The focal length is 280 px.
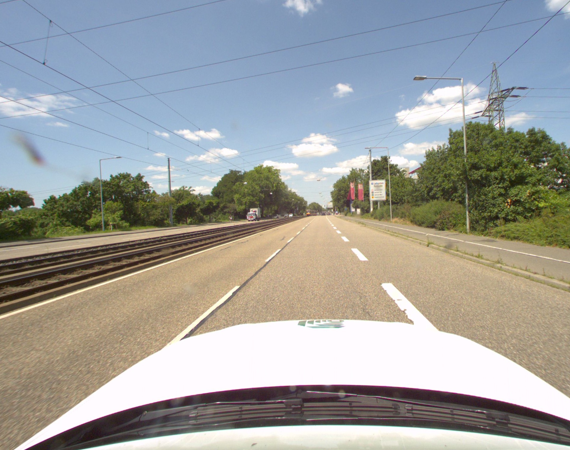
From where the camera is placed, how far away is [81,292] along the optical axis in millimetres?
6122

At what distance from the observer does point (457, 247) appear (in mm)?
9482

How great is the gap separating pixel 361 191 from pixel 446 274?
72.3 metres

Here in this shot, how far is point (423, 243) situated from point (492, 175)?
15.4 feet

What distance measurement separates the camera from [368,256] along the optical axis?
364 inches

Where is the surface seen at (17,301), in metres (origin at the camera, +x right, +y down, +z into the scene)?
(-4.45, 1.26, 5.42)

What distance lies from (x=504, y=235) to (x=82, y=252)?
61.4 ft

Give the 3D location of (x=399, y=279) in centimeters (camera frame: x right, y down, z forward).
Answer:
(259, 120, 614)

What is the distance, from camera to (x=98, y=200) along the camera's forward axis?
41.0m

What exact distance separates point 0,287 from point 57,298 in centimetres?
312

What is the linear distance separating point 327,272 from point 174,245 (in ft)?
35.8

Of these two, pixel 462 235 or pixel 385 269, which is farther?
pixel 462 235

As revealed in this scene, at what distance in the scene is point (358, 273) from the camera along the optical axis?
6851 mm

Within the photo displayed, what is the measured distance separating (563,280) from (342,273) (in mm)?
4423

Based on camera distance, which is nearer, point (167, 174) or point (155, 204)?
point (155, 204)

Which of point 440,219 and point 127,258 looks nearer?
point 127,258

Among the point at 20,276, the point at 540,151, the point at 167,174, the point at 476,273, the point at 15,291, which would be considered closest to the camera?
the point at 476,273

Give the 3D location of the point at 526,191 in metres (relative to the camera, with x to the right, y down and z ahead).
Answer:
(10.52, -1.42, 11.15)

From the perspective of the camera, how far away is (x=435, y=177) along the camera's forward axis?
29409 mm

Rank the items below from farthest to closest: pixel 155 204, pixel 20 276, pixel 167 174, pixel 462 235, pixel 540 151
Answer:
pixel 167 174
pixel 155 204
pixel 540 151
pixel 462 235
pixel 20 276

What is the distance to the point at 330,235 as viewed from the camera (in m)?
17.9

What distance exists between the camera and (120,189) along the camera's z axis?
4366cm

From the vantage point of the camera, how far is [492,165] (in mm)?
12336
